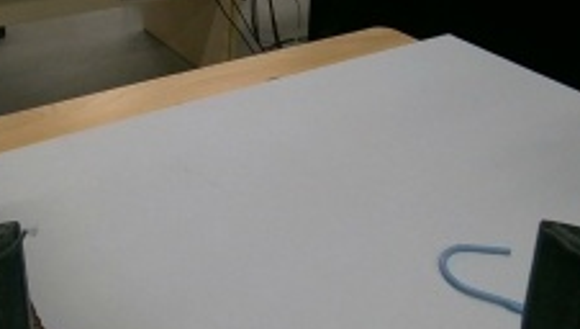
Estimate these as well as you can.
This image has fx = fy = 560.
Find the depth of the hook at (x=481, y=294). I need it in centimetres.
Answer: About 35.7 centimetres.
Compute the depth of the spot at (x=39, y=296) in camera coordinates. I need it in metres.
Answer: About 0.305 metres.
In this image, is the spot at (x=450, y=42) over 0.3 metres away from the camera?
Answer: Yes.
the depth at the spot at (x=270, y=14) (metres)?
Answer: About 2.054 metres.
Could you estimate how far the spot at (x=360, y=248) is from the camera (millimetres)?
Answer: About 382 millimetres.
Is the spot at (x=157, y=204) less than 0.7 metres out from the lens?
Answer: Yes.
